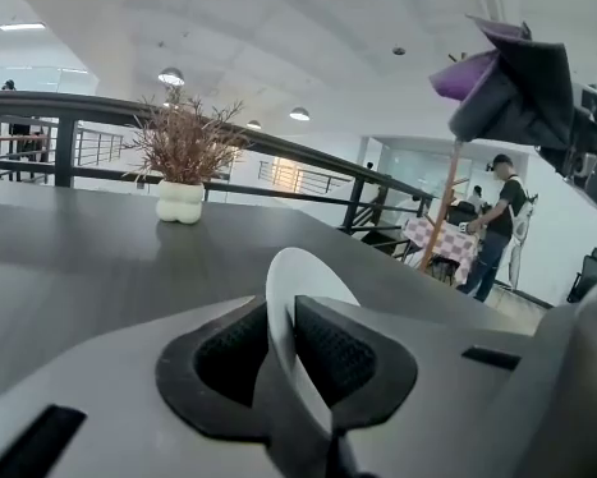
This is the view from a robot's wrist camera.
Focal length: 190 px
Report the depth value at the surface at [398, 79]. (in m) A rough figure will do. Its depth is about 3.10 meters.
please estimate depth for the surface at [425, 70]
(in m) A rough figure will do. That's 2.63 meters.
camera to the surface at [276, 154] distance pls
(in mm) 750 millimeters, roughly.
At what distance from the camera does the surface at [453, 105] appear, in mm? It's roughly 2547 millimeters from the lens.
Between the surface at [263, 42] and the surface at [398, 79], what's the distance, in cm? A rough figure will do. Just about 304 centimeters.
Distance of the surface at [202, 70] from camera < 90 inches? no
